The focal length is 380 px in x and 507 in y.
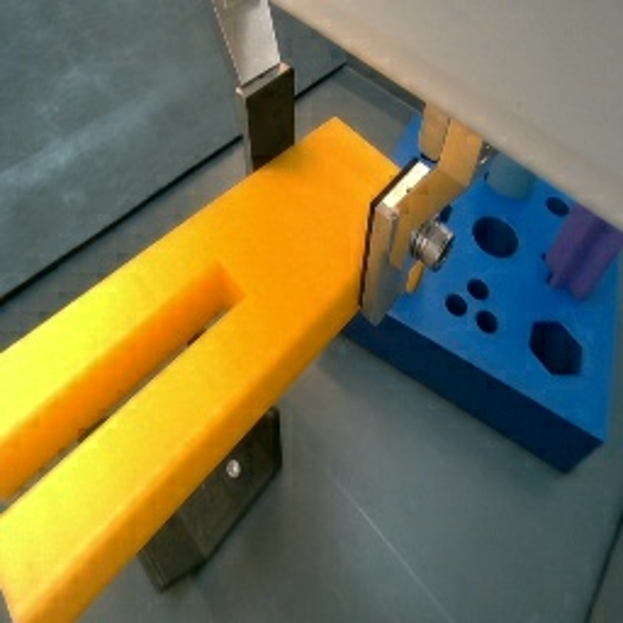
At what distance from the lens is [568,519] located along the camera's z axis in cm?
29.2

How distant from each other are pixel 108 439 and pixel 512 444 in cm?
32.3

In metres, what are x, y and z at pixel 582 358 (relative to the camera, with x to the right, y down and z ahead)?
(0.223, 0.029, 0.301)

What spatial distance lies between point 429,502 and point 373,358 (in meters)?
0.105

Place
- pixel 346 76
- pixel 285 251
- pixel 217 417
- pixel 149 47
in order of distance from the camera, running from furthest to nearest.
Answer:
pixel 346 76 > pixel 149 47 > pixel 285 251 > pixel 217 417

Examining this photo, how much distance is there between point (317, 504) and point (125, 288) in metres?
0.222

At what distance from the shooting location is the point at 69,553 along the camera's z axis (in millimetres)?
87

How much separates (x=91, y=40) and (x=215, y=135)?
0.152m

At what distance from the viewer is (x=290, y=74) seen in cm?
14.2

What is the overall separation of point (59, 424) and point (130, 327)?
27mm

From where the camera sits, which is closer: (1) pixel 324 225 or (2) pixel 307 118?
(1) pixel 324 225

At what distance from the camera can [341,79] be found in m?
0.589

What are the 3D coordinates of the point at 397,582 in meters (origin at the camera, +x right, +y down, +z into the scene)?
(0.067, 0.146, 0.271)

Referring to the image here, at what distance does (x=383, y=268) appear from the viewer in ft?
0.392

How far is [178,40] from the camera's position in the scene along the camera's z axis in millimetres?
469

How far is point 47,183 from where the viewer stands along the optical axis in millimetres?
394

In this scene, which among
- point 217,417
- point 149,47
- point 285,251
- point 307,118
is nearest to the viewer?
point 217,417

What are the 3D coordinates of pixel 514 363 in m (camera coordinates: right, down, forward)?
(0.166, 0.031, 0.298)

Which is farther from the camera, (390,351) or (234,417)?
(390,351)

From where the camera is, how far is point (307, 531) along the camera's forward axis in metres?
0.286

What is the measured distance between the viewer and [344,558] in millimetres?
278

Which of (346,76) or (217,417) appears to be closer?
(217,417)

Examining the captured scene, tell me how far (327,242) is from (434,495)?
0.230 meters
